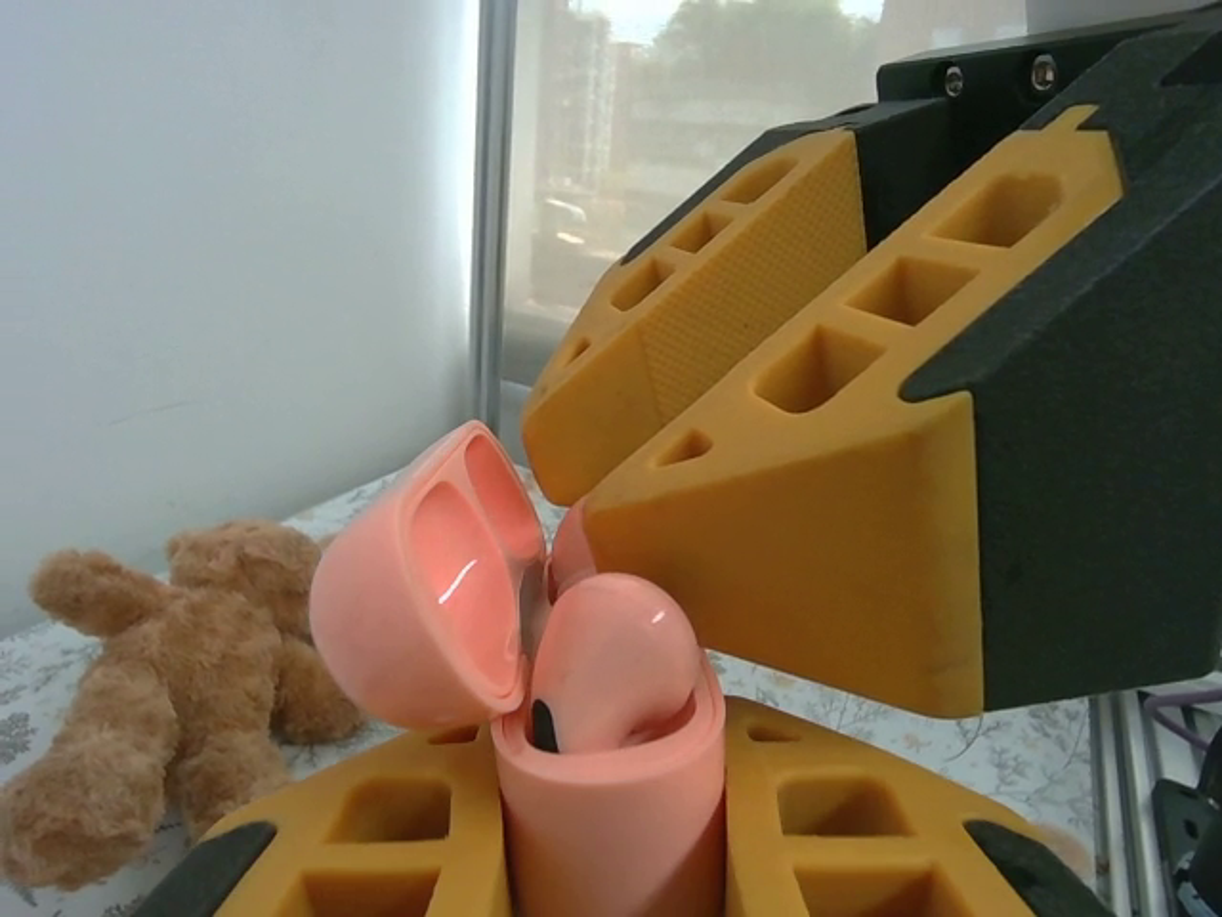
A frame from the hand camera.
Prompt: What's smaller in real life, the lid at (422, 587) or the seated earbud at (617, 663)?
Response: the seated earbud

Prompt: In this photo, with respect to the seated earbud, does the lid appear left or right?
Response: left

